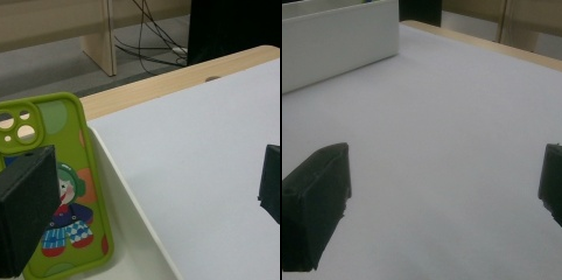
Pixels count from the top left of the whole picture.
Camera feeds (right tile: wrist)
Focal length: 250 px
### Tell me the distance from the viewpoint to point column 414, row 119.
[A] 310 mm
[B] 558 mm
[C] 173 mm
A

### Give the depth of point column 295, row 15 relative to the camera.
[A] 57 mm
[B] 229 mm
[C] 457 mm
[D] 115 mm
C

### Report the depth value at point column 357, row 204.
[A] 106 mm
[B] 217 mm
B

